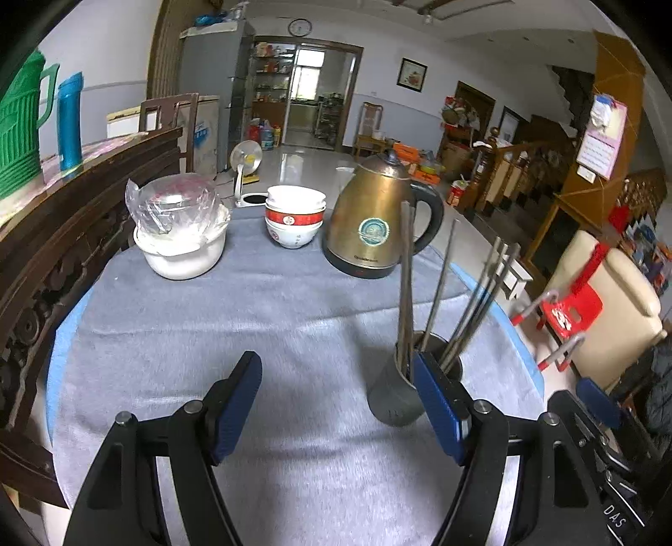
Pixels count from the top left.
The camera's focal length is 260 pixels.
please estimate depth for the spot at pixel [405, 479]
A rough figure will do. 231 mm
How far is the spot at pixel [290, 110] from where the picture was taken? A rough figure will do. 3957 mm
Find the distance between the spot at pixel [170, 337] and the camera. A rough figure will do. 311 mm
how far past the spot at pixel [465, 449] is the spot at pixel [209, 207], depth-wise
A rough figure will do. 297 mm
